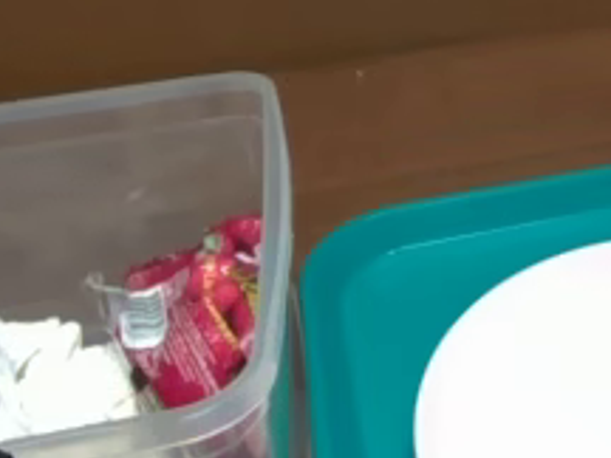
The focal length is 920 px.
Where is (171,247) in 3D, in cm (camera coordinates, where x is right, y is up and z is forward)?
(-5.1, -0.7, 37.9)

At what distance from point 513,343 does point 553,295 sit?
27 mm

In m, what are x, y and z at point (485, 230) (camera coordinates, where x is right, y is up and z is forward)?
(0.082, -0.001, 0.413)

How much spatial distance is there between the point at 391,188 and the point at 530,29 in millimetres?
211

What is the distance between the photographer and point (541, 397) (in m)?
0.311

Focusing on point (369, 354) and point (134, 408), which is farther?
point (369, 354)

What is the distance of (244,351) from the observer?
0.982 ft

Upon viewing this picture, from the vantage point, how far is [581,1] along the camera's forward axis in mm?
594

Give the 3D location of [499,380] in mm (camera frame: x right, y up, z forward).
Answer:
(67, -53, 316)

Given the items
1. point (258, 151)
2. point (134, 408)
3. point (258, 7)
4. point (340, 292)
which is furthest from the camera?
point (258, 7)

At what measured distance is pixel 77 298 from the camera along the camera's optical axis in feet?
1.292

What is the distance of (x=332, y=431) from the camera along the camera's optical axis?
0.322m

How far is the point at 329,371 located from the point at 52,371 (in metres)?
0.097

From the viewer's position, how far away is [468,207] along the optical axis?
0.412m

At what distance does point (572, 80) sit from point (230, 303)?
1.010 ft

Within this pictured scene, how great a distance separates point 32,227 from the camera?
1.229 ft

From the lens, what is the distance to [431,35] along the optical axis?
23.91 inches

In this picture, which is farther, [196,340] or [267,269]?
[196,340]

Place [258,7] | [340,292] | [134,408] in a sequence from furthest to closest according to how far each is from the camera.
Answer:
[258,7], [340,292], [134,408]

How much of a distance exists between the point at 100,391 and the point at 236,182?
97 mm

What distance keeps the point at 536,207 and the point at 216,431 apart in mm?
250

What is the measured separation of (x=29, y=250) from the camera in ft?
1.249
